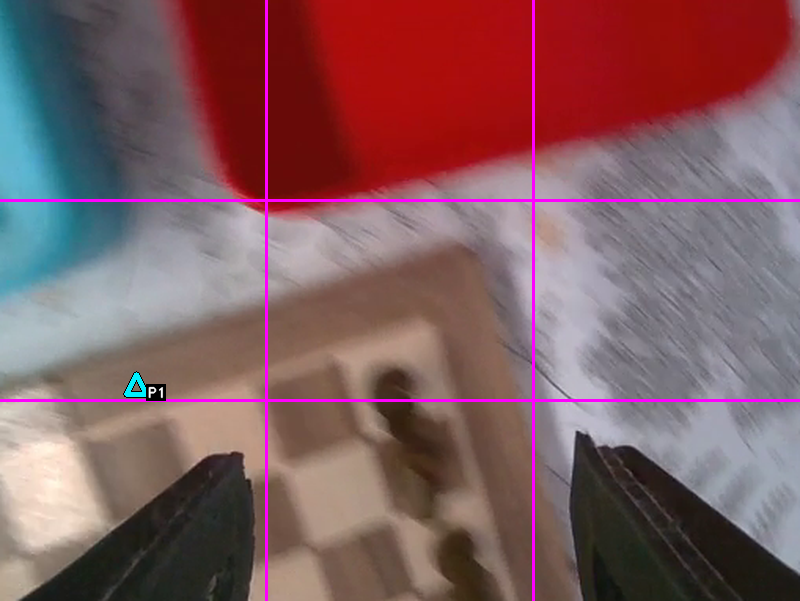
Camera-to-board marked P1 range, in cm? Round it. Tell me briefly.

Somewhere near 22cm.

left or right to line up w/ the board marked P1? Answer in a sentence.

For the board marked P1, it's left.

